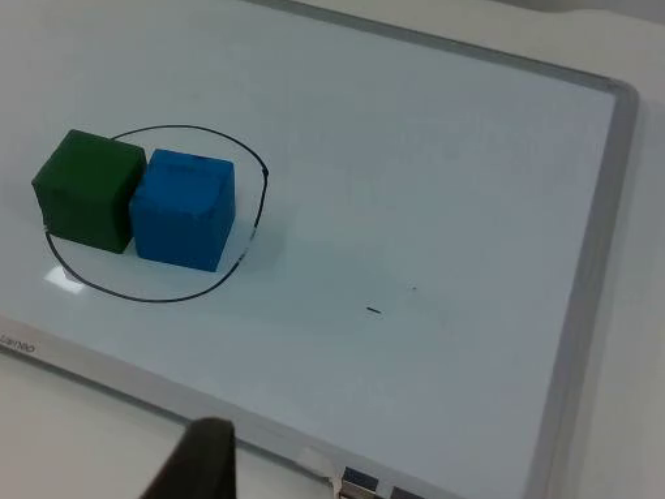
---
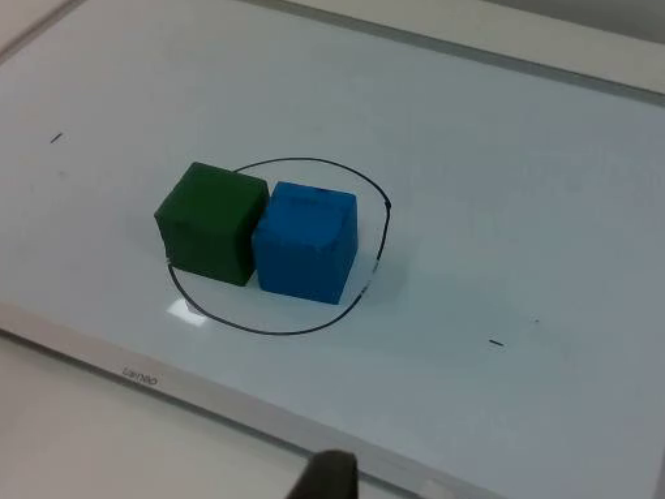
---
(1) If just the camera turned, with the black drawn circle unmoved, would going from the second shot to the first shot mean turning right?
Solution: Yes
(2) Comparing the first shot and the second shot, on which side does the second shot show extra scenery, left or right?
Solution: Left
